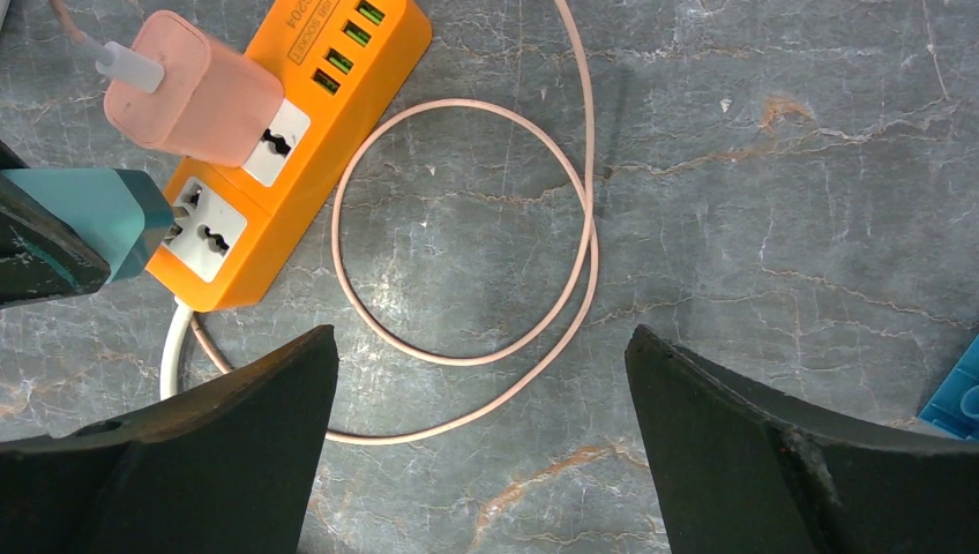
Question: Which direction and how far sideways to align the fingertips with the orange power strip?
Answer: 5 cm to the left or so.

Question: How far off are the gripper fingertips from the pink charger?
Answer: Approximately 12 cm.

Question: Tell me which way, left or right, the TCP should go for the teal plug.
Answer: It's left for the teal plug.

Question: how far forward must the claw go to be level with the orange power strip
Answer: About 11 cm along the axis.

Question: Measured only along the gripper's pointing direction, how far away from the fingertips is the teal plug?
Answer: Around 5 cm forward.

